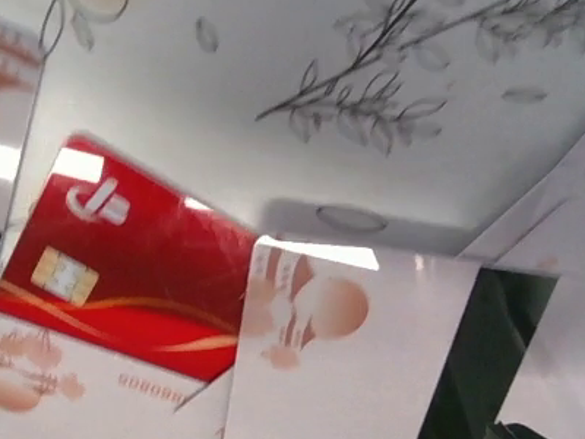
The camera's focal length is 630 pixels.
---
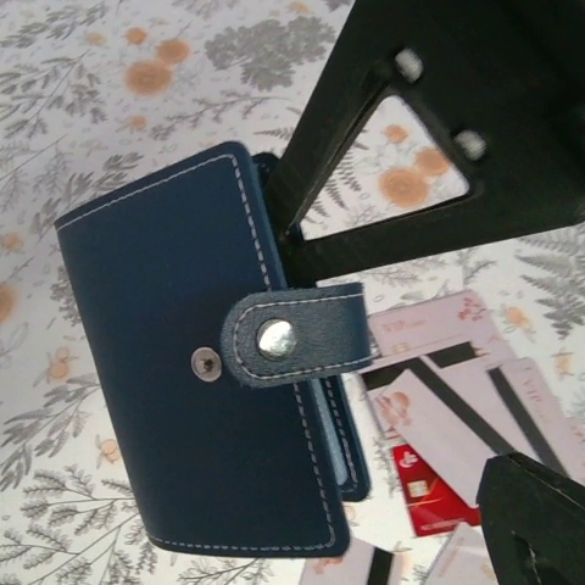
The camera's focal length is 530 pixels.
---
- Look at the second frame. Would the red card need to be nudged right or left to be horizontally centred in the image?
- left
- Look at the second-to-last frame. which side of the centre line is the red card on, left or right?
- left
